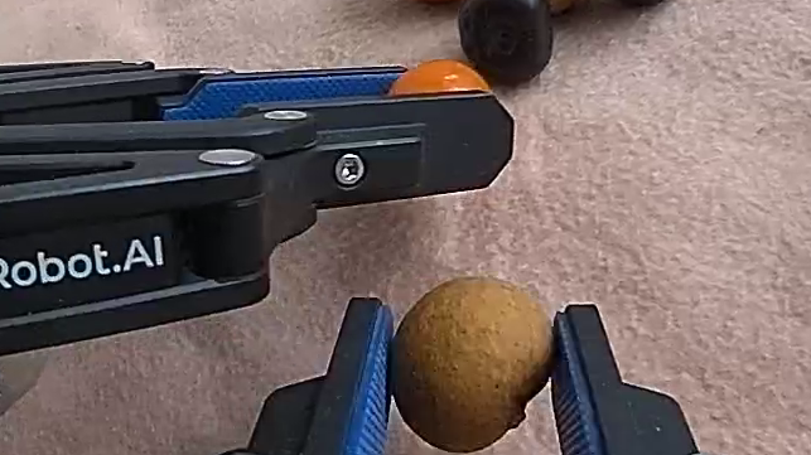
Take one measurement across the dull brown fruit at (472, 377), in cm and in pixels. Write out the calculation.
Real size ≈ 2.6 cm
Opposite edges: (472, 276), (472, 453)
Size in the image = 453 - 276 = 177 px
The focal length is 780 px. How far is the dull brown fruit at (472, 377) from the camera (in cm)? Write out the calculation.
Distance = focal length × real size / size in the image = 780 × 2.6 / 177 = 11.5 cm
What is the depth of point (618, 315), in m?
0.149
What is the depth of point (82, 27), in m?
0.266
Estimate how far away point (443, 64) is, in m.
0.169
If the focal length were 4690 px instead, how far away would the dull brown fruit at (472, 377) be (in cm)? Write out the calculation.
Distance = focal length × real size / size in the image = 4690 × 2.6 / 177 = 68.9 cm
